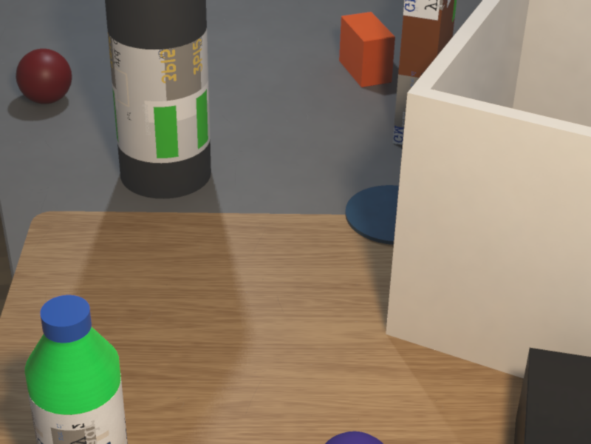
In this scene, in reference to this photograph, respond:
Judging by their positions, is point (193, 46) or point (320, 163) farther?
point (320, 163)

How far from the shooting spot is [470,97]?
87.8cm

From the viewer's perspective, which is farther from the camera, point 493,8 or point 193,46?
point 193,46

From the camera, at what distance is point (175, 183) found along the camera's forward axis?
1.026 meters

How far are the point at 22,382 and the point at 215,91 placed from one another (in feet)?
1.547

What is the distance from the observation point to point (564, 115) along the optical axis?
103.4 centimetres

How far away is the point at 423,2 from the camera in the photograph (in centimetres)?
102.5

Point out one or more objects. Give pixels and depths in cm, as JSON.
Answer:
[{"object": "bottle", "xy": [74, 379], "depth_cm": 67.5}, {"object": "block", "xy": [366, 49], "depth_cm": 119.0}]

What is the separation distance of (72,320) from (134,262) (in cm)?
28.9

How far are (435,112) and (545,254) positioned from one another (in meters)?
0.128

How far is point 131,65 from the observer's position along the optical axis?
957 millimetres

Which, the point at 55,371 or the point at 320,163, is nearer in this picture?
the point at 55,371

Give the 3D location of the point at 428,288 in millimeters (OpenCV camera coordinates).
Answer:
(102, 51, 839)

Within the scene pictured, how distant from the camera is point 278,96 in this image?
1.197m

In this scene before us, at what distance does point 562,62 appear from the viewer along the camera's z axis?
100.7 cm

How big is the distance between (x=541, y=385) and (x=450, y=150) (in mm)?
171

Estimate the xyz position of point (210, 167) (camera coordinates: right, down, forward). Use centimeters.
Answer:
(-8.2, -5.3, 106.6)

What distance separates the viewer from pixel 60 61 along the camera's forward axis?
114.7 cm
